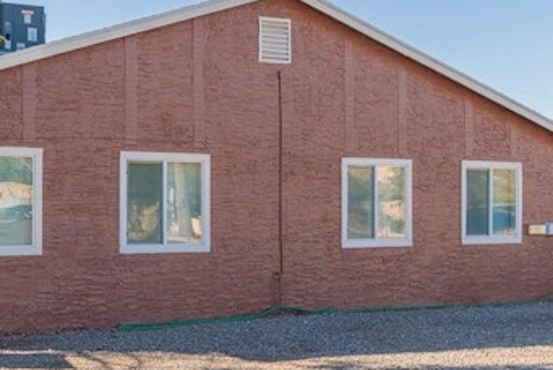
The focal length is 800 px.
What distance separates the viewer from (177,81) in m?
11.8

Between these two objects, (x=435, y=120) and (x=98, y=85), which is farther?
(x=435, y=120)

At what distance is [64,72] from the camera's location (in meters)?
10.9

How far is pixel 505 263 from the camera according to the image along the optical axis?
15.0 m

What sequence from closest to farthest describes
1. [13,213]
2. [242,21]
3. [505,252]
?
[13,213] → [242,21] → [505,252]

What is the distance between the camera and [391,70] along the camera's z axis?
45.7 feet

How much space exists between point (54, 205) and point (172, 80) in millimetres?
2590

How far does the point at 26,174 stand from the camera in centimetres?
1066

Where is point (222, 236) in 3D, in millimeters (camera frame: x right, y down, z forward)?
(-811, 770, 12097)

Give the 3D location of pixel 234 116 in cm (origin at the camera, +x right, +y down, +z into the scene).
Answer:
(-65, -105, 1231)

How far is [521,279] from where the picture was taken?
49.9 ft

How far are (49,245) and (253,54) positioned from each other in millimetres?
4387

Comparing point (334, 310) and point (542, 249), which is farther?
point (542, 249)

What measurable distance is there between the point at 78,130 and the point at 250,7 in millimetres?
3484

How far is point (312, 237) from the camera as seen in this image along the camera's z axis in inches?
509

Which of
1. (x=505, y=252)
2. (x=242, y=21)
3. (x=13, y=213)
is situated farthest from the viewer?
(x=505, y=252)

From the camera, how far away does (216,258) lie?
12.0 metres

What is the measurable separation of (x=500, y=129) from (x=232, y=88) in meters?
5.43

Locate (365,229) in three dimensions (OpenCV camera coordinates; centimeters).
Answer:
(146, 74, 1359)

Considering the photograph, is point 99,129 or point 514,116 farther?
point 514,116

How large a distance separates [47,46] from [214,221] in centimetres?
355

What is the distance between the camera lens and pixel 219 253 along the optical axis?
12.1 meters

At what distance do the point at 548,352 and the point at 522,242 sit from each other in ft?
17.5
